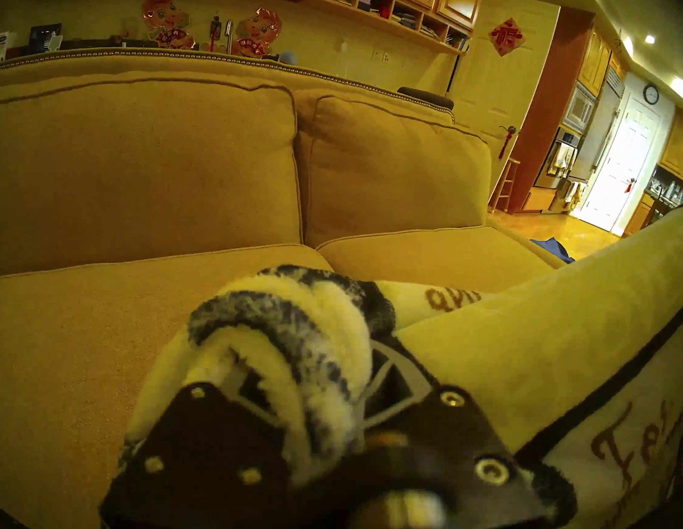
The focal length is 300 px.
- Compute the depth of point (79, 188) in camera coordinates.
A) 37.9 inches
B) 13.1 inches
C) 7.7 inches
D) 22.3 inches
- B
- distance from camera to point (579, 123)?
A) 117.4 inches
B) 211.4 inches
C) 65.2 inches
- A
- the camera and point (183, 6) more than 20 inches apart?
A) No
B) Yes
- B
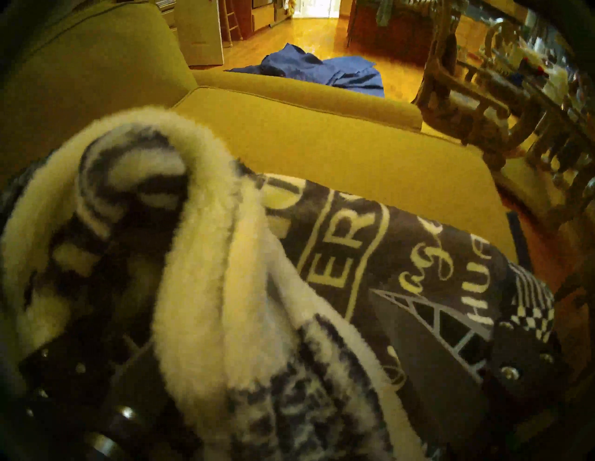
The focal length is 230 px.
- Compute the depth of point (307, 46) in camera coordinates.
A) 46.2 inches
B) 98.0 inches
- B
- distance from camera to point (331, 94)?
A) 20.6 inches
B) 41.4 inches
- A
- the camera and point (183, 33) more than 30 inches apart?
A) No
B) Yes
- B
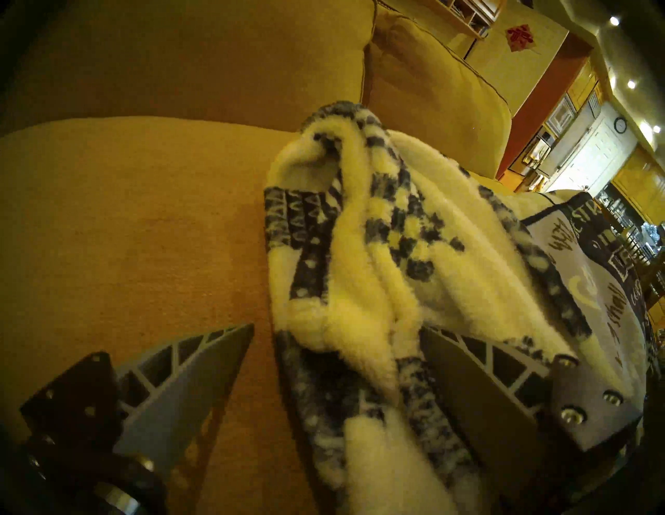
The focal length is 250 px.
- Compute the depth of point (261, 52) in camera coordinates.
A) 1.6 inches
B) 6.0 inches
C) 3.1 inches
D) 11.4 inches
- D
- distance from camera to point (161, 176)?
A) 31.3 inches
B) 14.2 inches
C) 6.5 inches
- C
- the camera and point (116, 117) more than 19 inches apart?
A) No
B) Yes
- A
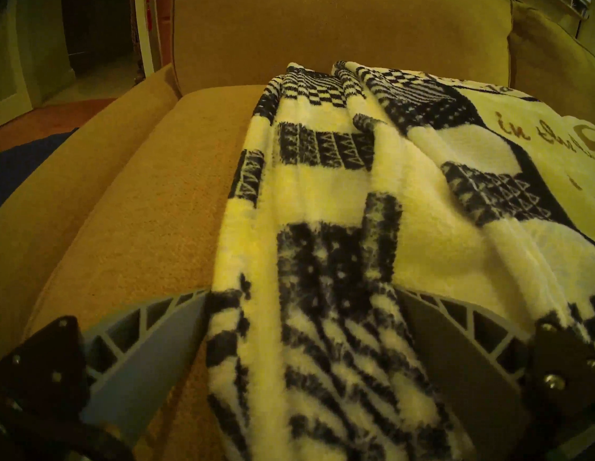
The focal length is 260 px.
- Compute the depth of point (261, 371) in camera coordinates.
A) 1.0 inches
B) 5.5 inches
C) 3.1 inches
D) 1.7 inches
- C
- distance from camera to point (449, 223)?
A) 4.3 inches
B) 2.0 inches
- A
- the camera and point (433, 277) more than 2 inches apart?
A) Yes
B) No
- A
